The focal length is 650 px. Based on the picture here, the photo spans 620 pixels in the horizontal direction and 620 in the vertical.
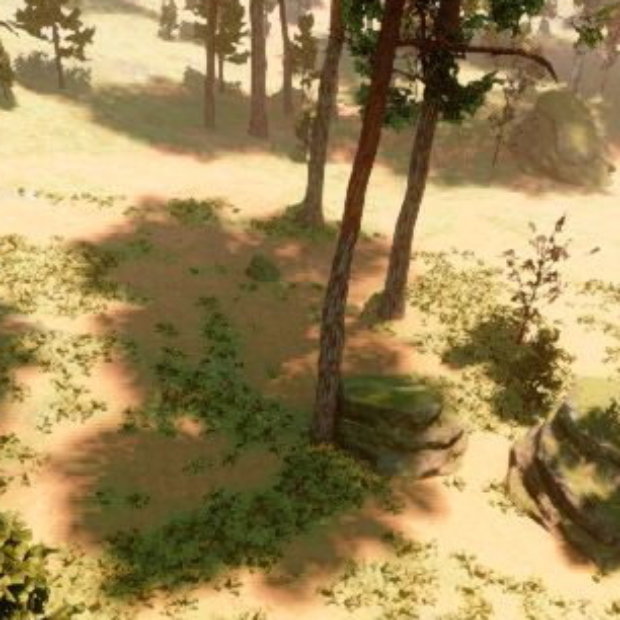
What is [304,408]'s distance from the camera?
83.1 ft

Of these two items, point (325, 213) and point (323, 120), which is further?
point (325, 213)

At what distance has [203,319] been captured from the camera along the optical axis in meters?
29.4

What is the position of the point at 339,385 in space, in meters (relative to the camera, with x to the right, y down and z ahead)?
(1.09, 2.90, 23.85)

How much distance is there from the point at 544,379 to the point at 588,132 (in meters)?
32.9

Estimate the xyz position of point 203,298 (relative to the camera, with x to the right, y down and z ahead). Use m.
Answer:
(-4.88, -0.29, 30.74)

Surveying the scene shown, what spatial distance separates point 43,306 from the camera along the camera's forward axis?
28.0 m

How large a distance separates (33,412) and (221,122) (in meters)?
35.4

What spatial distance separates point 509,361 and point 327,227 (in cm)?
1458

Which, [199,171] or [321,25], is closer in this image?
[199,171]

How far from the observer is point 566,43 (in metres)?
79.2

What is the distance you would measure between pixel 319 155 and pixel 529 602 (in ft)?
85.1

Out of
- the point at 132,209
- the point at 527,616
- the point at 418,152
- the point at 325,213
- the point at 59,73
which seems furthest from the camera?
the point at 59,73

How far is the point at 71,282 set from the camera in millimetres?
29816

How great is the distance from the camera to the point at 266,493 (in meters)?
20.8

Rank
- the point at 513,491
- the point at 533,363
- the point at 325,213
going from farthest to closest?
1. the point at 325,213
2. the point at 533,363
3. the point at 513,491

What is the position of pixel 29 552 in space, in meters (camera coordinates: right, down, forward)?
(-5.08, 4.38, 11.21)

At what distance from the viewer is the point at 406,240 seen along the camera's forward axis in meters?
29.8

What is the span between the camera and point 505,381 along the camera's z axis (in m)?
27.4

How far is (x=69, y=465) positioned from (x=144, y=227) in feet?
57.6

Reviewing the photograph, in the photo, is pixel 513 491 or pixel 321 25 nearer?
pixel 513 491

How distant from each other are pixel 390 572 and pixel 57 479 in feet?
35.8

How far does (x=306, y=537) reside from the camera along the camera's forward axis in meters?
19.2
